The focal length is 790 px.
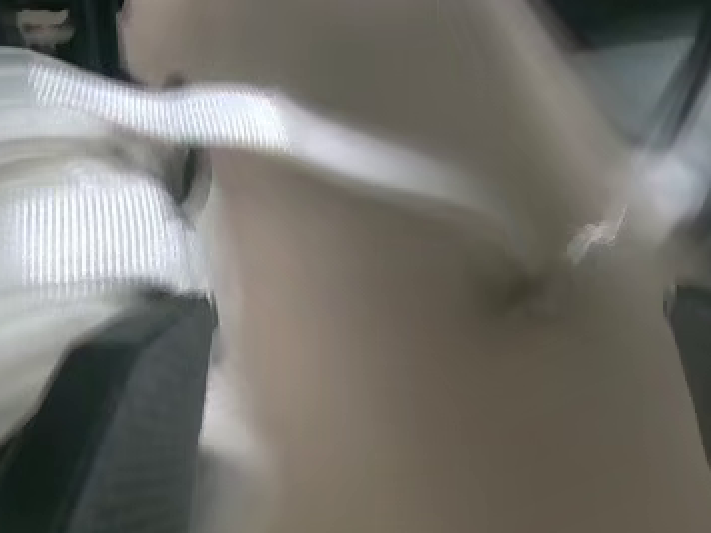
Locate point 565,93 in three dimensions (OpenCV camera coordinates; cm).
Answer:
(7.4, -6.1, 27.5)

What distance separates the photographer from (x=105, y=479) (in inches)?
2.55

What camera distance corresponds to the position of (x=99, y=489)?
63 mm

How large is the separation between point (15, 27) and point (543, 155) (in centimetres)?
15.6

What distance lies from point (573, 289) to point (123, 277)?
142 mm

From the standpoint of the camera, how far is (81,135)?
0.419ft

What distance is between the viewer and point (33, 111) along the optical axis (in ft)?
0.42

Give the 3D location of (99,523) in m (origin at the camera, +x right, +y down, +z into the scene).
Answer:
(-0.021, 0.021, 0.063)

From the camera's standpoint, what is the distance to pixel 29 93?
0.13m

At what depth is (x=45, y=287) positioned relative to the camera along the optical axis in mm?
104

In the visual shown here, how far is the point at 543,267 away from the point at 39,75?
14.0 cm

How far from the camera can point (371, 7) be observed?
301 mm

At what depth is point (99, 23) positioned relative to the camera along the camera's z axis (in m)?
0.19

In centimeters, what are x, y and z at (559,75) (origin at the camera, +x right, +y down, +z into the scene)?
(7.4, -6.9, 28.3)

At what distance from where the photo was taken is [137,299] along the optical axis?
4.06 inches
